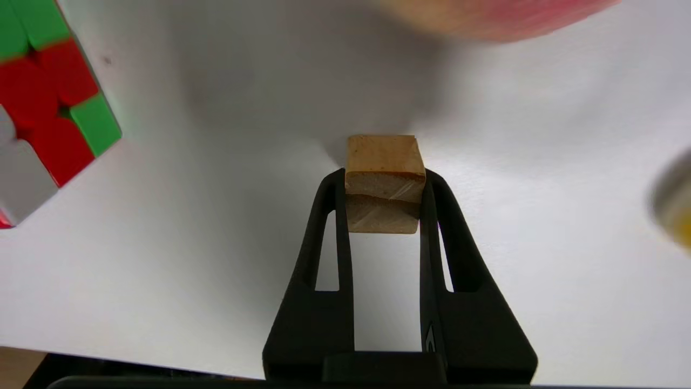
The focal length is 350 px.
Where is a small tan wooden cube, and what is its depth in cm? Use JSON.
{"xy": [385, 169], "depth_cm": 11.8}
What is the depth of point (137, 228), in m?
0.169
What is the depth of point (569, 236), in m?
0.180
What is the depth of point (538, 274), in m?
0.194
